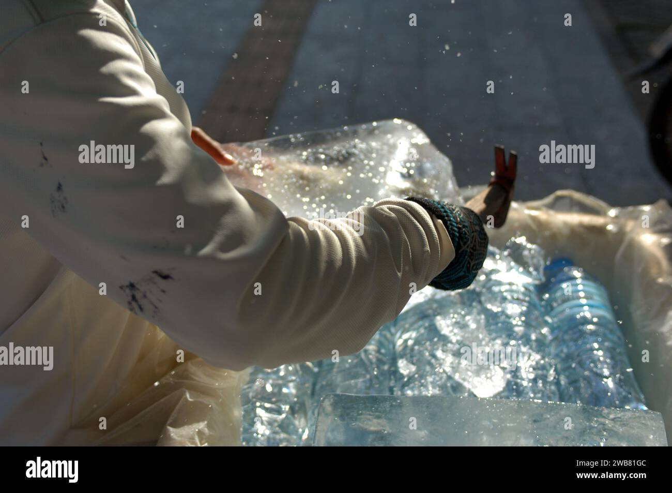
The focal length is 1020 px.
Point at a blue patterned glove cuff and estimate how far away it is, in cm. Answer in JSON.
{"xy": [461, 241], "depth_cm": 105.3}
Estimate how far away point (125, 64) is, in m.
0.878
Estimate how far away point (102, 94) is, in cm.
85.4
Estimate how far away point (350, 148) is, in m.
1.720
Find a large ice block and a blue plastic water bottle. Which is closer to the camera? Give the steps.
Large ice block: at (479, 423), depth ~ 117.0 cm
Blue plastic water bottle: at (587, 340), depth ~ 141.9 cm
Depths: 117.0 < 141.9
Answer: large ice block
